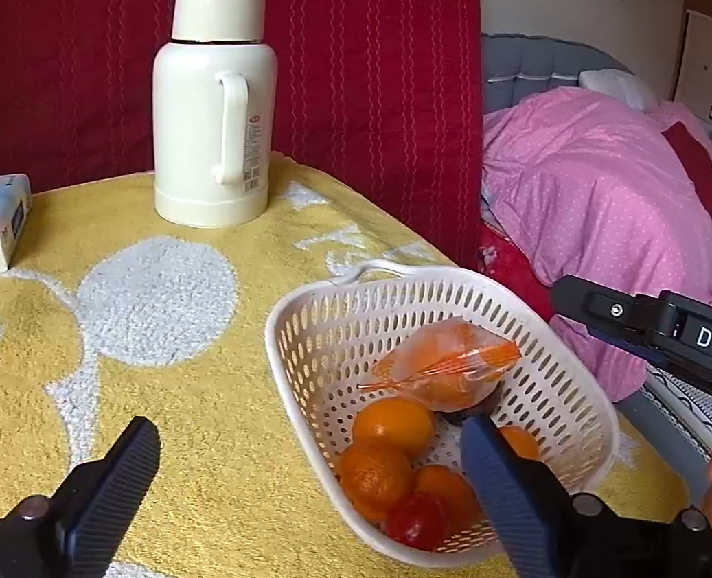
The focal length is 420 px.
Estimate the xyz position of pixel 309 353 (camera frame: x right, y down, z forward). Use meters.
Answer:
(-0.027, 0.038, 0.242)

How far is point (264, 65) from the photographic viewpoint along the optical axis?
1.133ft

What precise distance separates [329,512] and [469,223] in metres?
1.168

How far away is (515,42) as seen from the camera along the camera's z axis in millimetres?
1368

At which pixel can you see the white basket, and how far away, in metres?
[314, 324], 0.238 metres

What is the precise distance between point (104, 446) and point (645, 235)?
1.136 meters

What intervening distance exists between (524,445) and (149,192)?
0.445 metres

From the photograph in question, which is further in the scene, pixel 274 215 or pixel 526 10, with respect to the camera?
pixel 526 10

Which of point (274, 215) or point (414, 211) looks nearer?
point (274, 215)

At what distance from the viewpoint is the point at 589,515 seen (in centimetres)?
6.9

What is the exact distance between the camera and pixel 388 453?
0.607ft

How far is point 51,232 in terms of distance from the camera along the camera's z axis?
34.8 cm

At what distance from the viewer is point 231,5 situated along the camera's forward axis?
0.302m

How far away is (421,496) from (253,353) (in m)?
0.158

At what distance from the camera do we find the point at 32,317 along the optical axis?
25.1 centimetres

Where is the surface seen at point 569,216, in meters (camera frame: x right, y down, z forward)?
(0.596, -0.202, 1.057)

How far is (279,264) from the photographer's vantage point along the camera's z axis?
360 mm

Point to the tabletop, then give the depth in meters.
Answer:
(204,537), 0.172 meters

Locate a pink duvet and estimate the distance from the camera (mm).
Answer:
(607,206), 952 mm

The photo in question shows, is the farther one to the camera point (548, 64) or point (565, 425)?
point (548, 64)
